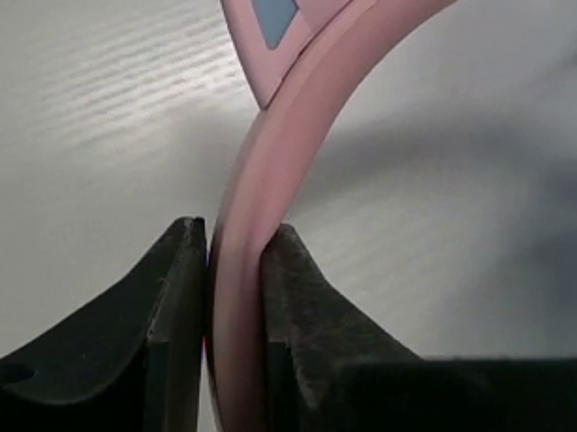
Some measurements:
How far is the point at (202, 297) from where the picture was taken?
a) 13.2 cm
b) 7.1 cm
c) 24.4 cm
Answer: a) 13.2 cm
Compute the depth of the point at (194, 258) in camera coordinates.
a) 19.1 cm
b) 12.2 cm
Answer: b) 12.2 cm
How much distance separates the camera from the point at (155, 340)?
a) 4.5 cm
b) 8.7 cm
c) 17.2 cm
d) 2.3 cm
Answer: b) 8.7 cm
Is the point at (49, 380) at a shallower depth than the point at (123, 121)?
a) Yes
b) No
Answer: a) Yes
Depth to the point at (42, 98), please.
a) 20.6 cm
b) 5.3 cm
c) 10.5 cm
d) 2.7 cm
Answer: a) 20.6 cm
I'm checking: the point at (94, 151) further than 30 cm from the camera?
a) No
b) Yes
Answer: a) No
